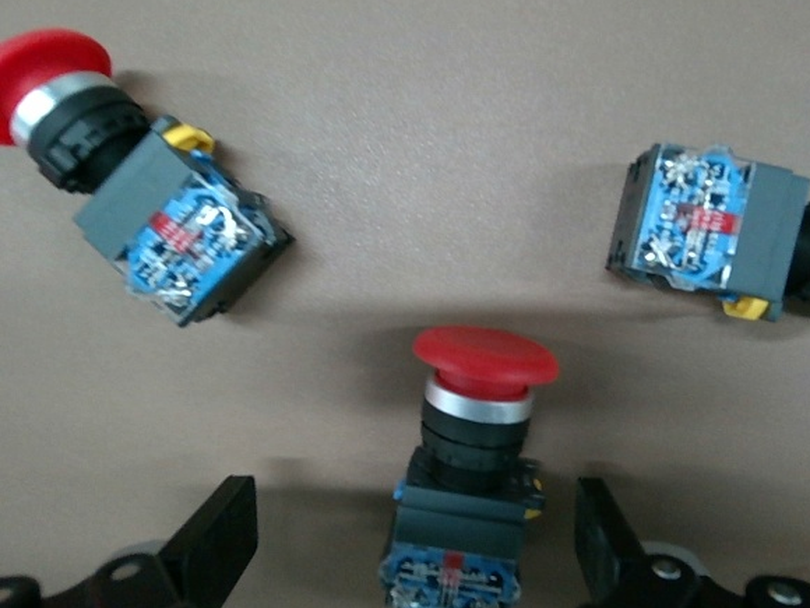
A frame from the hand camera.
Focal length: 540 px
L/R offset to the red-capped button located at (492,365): right 20 mm
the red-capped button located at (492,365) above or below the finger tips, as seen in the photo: above
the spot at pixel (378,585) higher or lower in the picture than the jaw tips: lower
